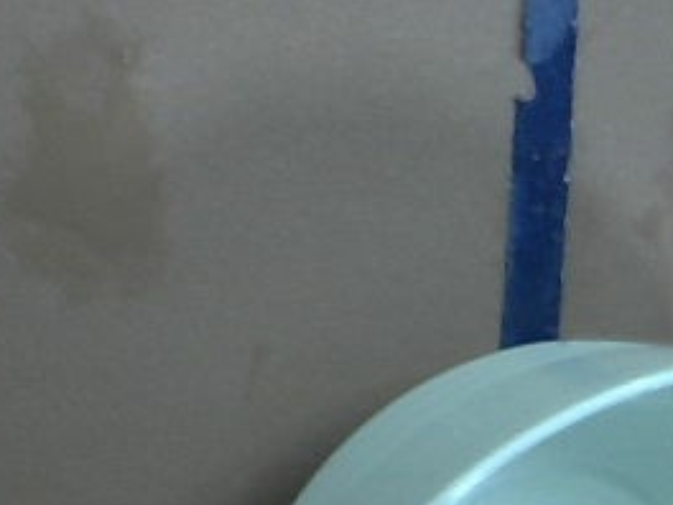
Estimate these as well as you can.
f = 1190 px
Tell me the distance from the viewpoint to the point at (x=187, y=279). Tell me briefly.
The point at (x=187, y=279) sits 18.2 centimetres from the camera.
Depth to the point at (x=322, y=14), please. Tell me briefly.
Along the camera's viewing axis, the point at (x=322, y=14) is 18.3 centimetres out.
Along the viewing direction, how far away is the point at (x=200, y=220)? Tell me briefly.
The point at (x=200, y=220) lies at roughly 18.1 centimetres from the camera.
Estimate how far from the lens the point at (x=579, y=72) is. Tell me briefly.
The distance from the camera to the point at (x=579, y=72) is 19.8 centimetres.
